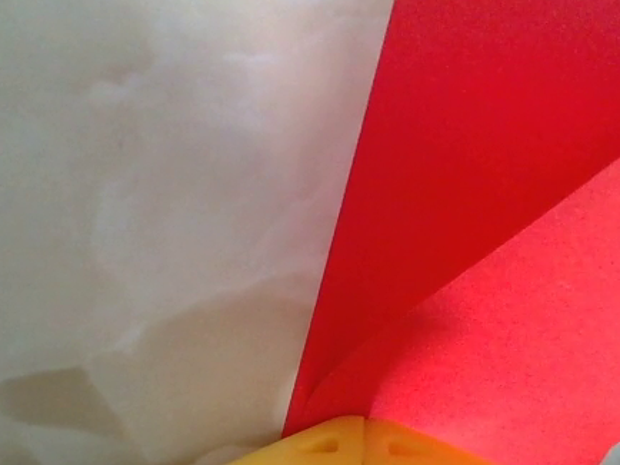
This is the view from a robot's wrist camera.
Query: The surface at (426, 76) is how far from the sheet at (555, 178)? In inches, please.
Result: 1.3 in or so.
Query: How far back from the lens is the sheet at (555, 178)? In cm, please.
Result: 9.5 cm from the camera.
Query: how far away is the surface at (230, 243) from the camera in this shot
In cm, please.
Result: I'd say 7.1 cm.
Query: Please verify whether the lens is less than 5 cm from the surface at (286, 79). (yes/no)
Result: No
